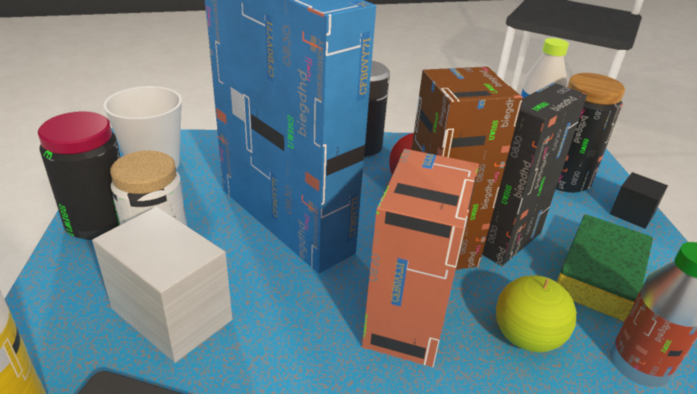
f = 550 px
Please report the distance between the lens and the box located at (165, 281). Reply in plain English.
From the lens, the box located at (165, 281) is about 43.5 cm away.

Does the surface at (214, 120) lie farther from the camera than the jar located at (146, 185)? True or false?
True.

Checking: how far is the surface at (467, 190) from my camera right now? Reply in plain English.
Relative to the camera, the surface at (467, 190) sits at a depth of 43.4 cm.

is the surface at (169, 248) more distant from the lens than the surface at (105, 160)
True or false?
False.

